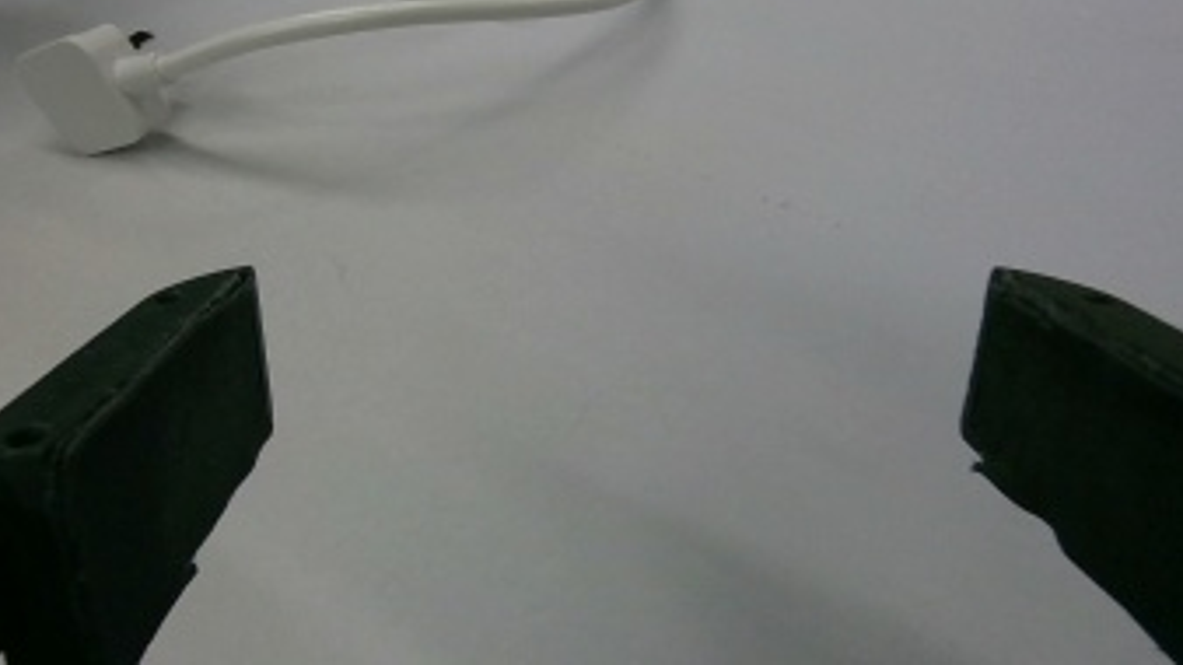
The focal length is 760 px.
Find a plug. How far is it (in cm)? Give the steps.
Pixel: (89, 78)
Edge pixels: (75, 37), (112, 147)
Span in pixels = √((112 − 75)² + (147 − 37)²) = 116 px
Real span ≈ 3.7 cm
Distance from the camera = focal length × real span / span in pixels = 760 × 3.7 / 116 = 24.2 cm
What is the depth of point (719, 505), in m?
0.145
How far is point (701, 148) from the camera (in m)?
0.221
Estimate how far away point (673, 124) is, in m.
0.231
